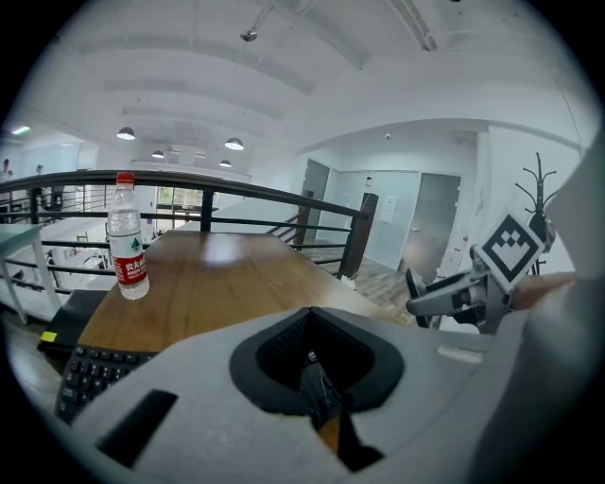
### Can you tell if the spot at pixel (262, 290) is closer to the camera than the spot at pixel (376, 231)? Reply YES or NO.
YES.

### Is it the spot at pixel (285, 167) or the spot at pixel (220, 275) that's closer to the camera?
The spot at pixel (220, 275).

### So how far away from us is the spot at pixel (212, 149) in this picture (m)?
Approx. 4.79m.

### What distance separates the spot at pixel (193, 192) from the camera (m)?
Approx. 5.09m.

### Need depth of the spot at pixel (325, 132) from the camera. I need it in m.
Approx. 2.19m.

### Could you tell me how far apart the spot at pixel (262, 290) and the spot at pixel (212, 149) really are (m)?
Approx. 7.09m.

